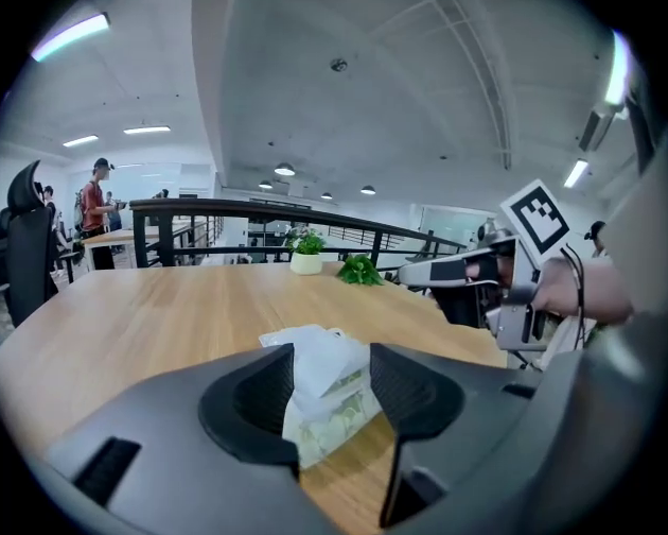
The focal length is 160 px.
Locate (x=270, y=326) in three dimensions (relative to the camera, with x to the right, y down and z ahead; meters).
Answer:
(-0.122, 0.114, 0.289)

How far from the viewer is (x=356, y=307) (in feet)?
1.354

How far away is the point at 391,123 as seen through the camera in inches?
104.40

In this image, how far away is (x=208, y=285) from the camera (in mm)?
392

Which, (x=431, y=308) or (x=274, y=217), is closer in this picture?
(x=431, y=308)

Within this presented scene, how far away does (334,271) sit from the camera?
2.271ft

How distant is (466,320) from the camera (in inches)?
6.40

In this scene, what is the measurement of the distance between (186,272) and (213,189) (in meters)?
4.839

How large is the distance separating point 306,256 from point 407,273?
0.456 meters

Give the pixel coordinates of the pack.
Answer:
[339,415]

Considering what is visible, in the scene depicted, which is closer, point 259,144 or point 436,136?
point 436,136

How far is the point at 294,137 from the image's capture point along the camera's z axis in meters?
3.457

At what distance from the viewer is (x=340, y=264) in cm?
80.3

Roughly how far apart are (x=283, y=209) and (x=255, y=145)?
475.9 cm

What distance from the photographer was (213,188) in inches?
142.53

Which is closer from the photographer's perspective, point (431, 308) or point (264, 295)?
point (264, 295)

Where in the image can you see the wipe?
(319, 361)

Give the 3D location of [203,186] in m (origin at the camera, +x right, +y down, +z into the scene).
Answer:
(-3.705, -2.296, 3.487)

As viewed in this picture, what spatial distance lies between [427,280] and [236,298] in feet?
1.310
